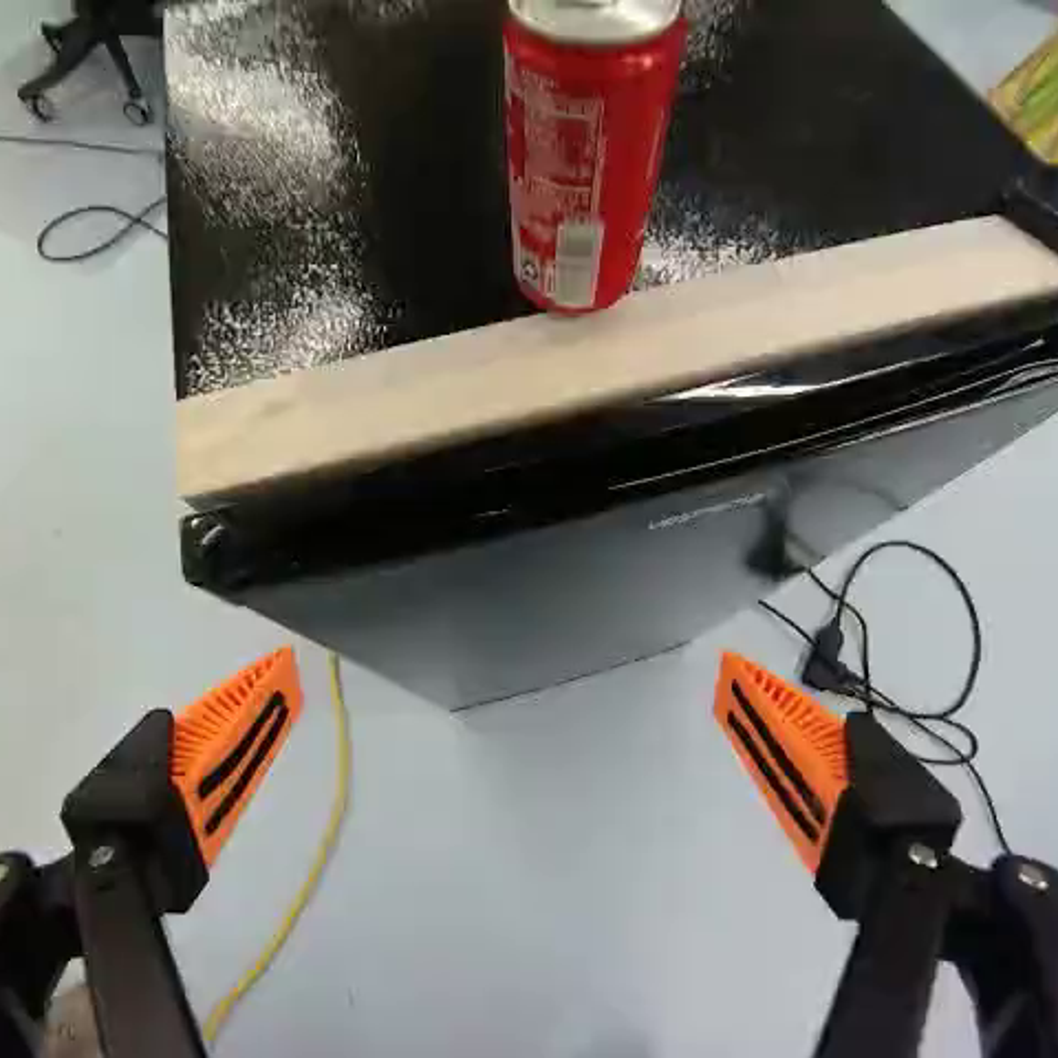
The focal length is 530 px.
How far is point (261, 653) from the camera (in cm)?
97.1
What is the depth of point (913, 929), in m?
0.092
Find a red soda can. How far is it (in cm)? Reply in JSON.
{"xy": [589, 65], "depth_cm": 15.2}
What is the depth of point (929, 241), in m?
0.254
